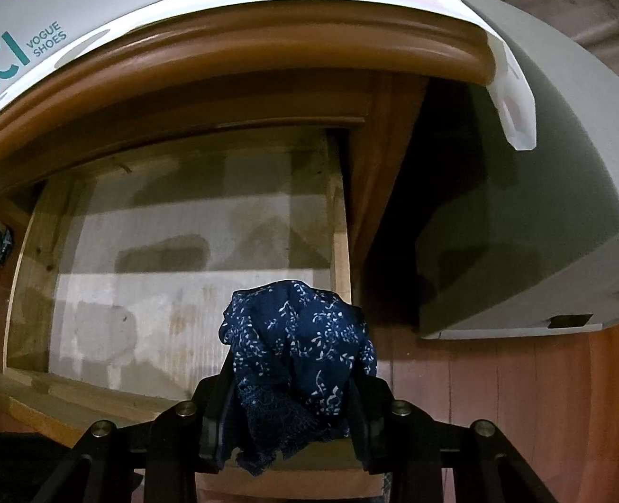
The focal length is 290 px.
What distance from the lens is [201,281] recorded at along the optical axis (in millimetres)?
268

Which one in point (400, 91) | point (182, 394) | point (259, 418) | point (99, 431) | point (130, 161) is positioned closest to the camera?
point (99, 431)

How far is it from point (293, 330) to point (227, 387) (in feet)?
0.10

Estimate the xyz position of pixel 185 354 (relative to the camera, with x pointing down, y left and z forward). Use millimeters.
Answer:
(94, 115, 241)

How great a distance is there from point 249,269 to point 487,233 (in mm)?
224

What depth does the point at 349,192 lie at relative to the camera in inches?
9.66

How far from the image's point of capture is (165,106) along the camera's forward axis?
0.455ft

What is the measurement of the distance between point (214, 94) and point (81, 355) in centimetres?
29.9

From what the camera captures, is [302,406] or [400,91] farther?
[400,91]

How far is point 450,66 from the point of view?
0.283 feet

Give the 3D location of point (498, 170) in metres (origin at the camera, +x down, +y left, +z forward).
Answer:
(-0.072, -0.160, 0.205)

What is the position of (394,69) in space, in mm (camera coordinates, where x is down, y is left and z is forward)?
(-69, -33, 93)

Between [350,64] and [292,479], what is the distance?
0.17 metres

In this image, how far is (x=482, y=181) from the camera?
9.17 inches

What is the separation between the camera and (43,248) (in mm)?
249

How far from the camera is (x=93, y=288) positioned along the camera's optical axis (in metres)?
0.27

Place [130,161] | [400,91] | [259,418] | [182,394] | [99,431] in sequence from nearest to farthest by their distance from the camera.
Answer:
[99,431] < [259,418] < [400,91] < [182,394] < [130,161]

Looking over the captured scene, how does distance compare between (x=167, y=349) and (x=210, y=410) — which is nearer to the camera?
(x=210, y=410)

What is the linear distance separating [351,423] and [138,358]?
246mm

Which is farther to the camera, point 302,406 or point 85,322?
point 85,322

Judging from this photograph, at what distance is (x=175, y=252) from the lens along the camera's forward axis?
280 mm

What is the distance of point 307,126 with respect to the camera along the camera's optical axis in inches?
6.57

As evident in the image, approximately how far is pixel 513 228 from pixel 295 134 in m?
0.24
